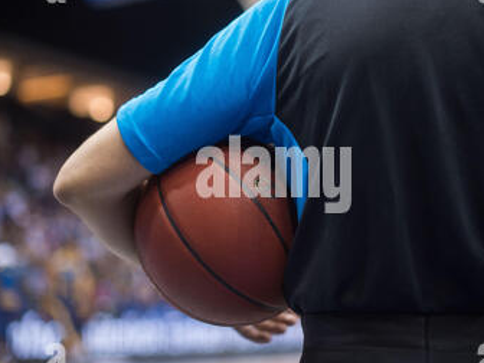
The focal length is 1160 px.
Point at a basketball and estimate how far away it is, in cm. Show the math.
Position in the image: (216, 239)
Endpoints: (186, 157), (248, 323)
Apparent size = √((248 - 186)² + (323 - 157)²) = 177 px
Real size ≈ 23.5 cm
Distance = focal length · real size / apparent size = 1160 · 23.5 / 177 = 154.0 cm
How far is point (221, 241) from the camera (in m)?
1.535
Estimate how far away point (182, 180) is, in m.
1.546
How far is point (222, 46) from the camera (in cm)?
144.5
